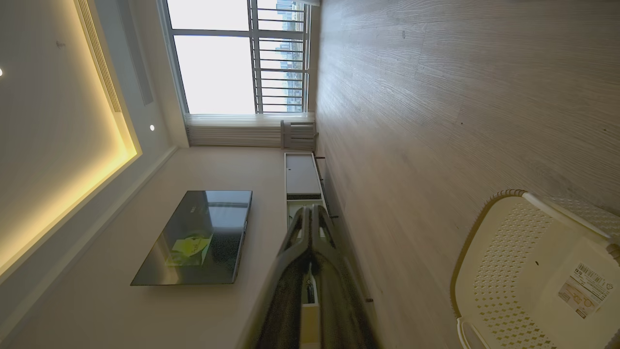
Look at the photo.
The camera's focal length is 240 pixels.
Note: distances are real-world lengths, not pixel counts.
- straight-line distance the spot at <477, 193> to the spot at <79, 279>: 2.7 meters
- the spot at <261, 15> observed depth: 3.4 meters
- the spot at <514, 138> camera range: 0.5 meters
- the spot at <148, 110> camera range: 3.4 meters
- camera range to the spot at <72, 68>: 2.3 meters
